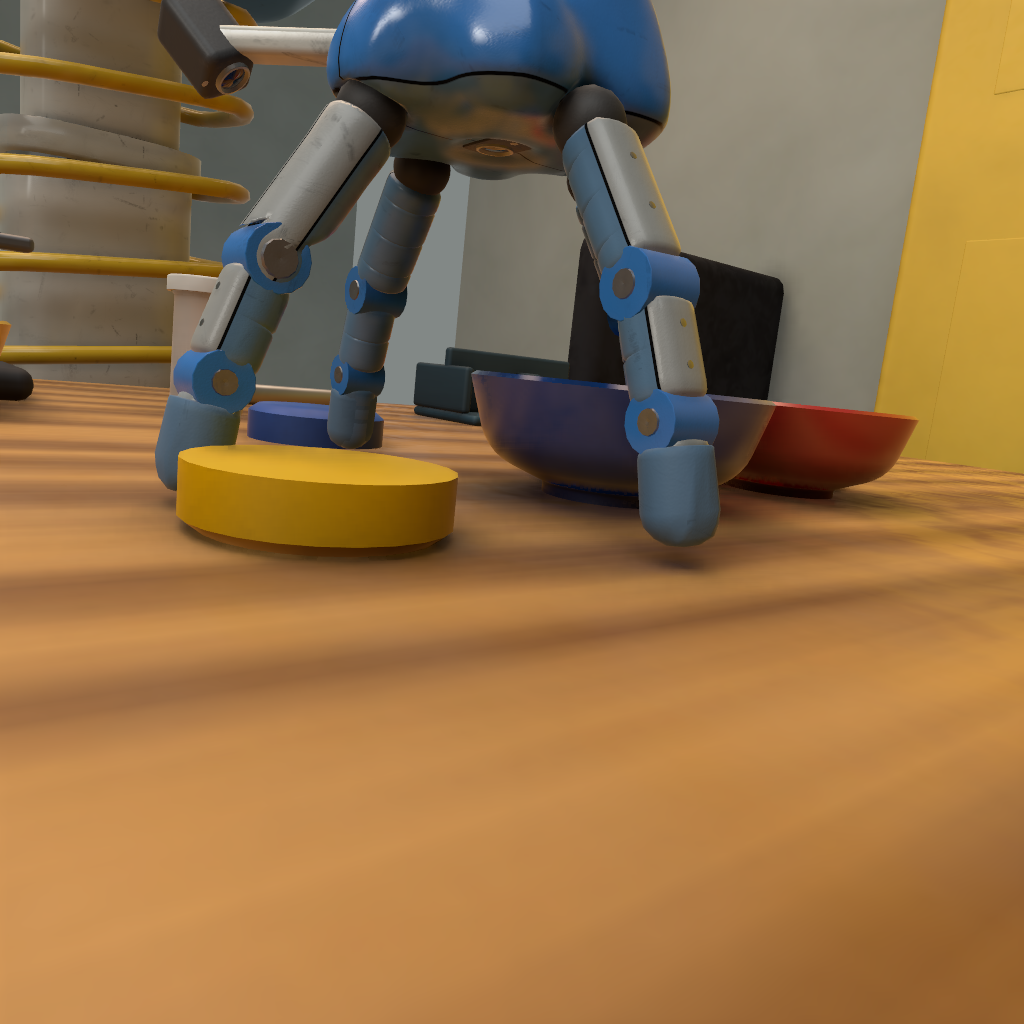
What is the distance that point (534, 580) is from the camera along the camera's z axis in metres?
0.17

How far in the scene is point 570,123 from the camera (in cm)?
20.6

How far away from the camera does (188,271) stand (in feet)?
2.48

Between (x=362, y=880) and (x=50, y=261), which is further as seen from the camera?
(x=50, y=261)

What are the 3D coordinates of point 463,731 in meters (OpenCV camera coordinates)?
(-0.006, 0.025, 0.093)

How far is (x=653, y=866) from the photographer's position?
7.1 cm

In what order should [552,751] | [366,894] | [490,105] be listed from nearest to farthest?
[366,894] < [552,751] < [490,105]

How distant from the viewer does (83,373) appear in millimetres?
760

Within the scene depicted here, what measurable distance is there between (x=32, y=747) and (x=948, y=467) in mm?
792

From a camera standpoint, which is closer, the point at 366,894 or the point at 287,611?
the point at 366,894

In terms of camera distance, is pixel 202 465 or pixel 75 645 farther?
pixel 202 465

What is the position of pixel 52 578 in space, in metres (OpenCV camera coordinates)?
(-0.076, 0.011, 0.134)

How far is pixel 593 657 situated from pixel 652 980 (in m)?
0.07

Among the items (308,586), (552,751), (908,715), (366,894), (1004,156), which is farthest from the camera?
(1004,156)

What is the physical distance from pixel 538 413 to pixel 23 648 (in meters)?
0.18

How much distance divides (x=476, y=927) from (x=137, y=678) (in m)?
0.06

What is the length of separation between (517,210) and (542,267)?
183 mm

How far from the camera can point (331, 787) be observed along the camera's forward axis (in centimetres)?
7.8

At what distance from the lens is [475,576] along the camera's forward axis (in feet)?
0.54

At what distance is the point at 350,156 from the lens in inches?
8.19

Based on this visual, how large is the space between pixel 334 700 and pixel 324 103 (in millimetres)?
3432

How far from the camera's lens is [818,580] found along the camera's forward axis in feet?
0.64

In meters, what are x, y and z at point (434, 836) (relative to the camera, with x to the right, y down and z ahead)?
(-0.007, 0.029, 0.072)
